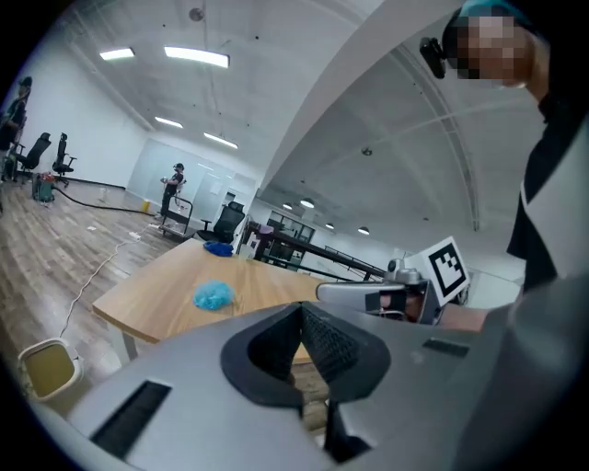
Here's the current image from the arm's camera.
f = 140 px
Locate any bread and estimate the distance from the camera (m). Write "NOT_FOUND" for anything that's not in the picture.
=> NOT_FOUND
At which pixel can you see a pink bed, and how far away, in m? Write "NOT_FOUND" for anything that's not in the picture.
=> NOT_FOUND
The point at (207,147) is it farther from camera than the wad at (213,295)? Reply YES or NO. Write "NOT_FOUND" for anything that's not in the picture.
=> YES
